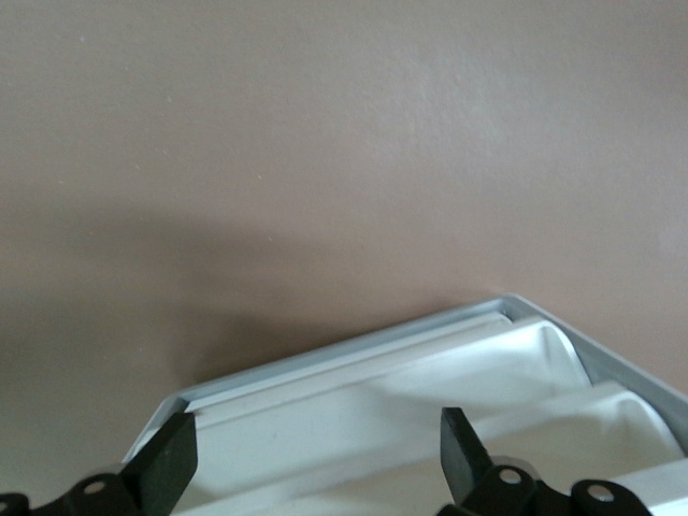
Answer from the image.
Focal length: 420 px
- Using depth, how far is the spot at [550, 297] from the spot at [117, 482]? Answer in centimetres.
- 31.5 centimetres
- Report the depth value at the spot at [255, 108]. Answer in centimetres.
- 28.6 centimetres
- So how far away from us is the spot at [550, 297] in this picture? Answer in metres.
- 0.329 metres
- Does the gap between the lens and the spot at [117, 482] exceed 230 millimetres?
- no
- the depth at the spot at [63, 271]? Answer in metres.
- 0.309 metres
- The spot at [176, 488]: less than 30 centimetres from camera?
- yes
